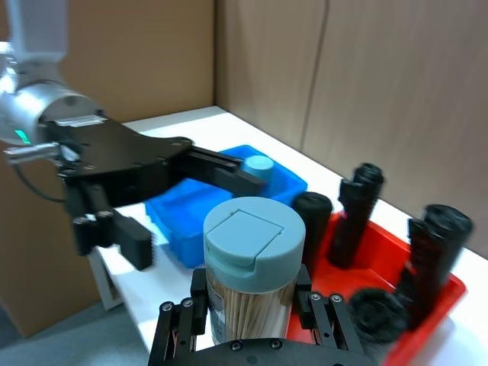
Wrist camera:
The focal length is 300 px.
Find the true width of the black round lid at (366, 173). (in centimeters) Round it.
3
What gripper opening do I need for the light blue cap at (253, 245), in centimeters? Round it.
4
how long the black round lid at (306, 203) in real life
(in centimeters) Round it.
4
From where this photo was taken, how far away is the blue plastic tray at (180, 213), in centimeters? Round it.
52
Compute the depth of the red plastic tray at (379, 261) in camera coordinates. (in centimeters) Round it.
43
